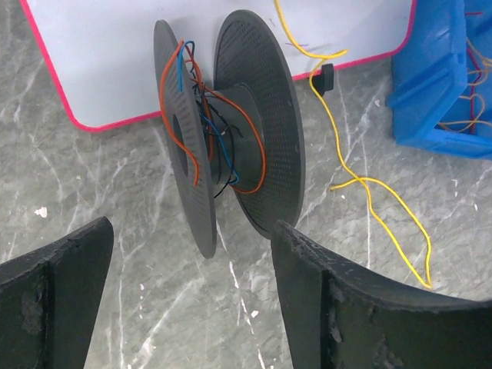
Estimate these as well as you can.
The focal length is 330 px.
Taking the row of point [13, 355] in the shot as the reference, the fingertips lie above it.
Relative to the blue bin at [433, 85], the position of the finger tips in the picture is lower.
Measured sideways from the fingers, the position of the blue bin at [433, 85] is 25.6 centimeters right.
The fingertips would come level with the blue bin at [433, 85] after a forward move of 23.6 centimeters.
